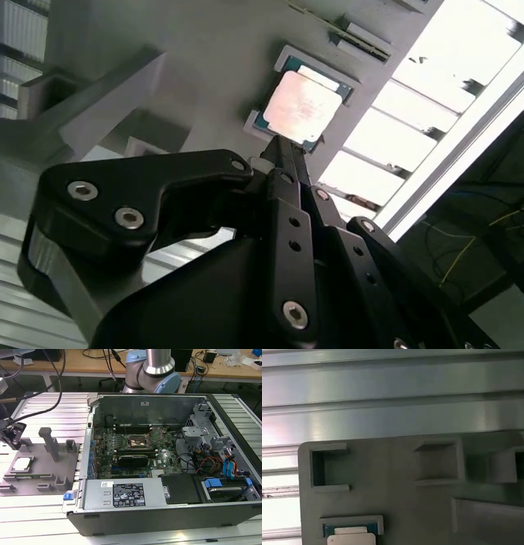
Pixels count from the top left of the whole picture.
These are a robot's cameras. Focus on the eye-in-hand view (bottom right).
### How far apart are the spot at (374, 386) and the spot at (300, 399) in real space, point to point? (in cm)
7.3

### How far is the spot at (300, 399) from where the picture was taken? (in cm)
25.2

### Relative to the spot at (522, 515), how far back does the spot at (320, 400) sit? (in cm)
11.4

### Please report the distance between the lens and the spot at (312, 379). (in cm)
25.6

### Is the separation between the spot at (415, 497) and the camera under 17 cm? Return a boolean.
False

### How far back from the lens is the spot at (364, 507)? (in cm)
24.0

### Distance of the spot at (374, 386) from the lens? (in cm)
26.3

